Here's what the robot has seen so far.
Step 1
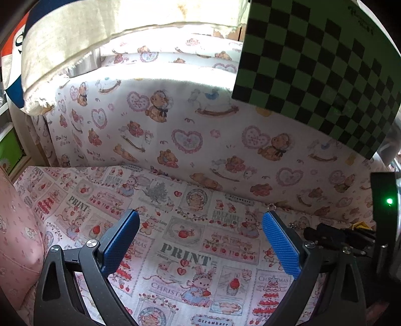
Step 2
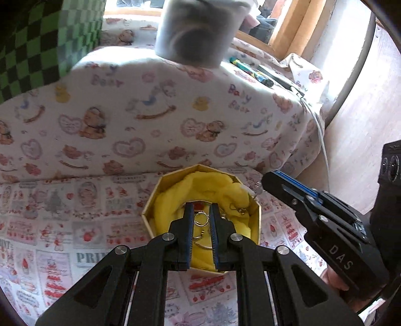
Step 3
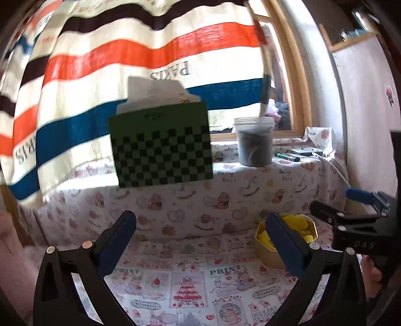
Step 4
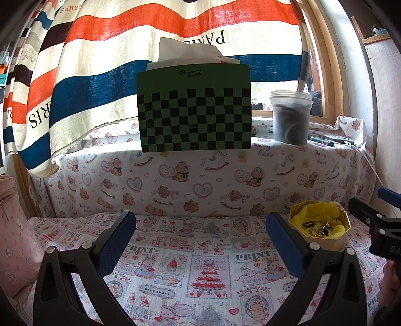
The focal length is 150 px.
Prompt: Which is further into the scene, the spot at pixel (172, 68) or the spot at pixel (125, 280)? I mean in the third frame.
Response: The spot at pixel (172, 68).

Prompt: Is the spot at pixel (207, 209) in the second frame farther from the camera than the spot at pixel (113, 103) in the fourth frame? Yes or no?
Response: No.

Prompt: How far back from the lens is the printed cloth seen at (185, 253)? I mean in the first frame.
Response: 14.7 cm.

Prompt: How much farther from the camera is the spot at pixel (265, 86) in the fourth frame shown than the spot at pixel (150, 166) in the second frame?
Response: 8.3 cm.

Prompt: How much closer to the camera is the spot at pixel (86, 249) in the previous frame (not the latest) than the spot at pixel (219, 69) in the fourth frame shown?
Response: 13.2 cm.

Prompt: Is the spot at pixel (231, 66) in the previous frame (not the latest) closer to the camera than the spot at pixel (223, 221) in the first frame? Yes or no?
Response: No.

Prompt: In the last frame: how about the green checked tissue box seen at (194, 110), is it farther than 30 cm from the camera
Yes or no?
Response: No.

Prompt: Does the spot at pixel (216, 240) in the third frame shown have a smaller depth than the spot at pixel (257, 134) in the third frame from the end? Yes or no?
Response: No.

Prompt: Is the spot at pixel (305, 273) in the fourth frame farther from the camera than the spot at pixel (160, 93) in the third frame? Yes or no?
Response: No.

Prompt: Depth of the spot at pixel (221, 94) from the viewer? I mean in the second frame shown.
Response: 13.6 cm.

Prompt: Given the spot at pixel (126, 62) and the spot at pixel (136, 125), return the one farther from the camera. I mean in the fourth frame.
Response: The spot at pixel (136, 125).

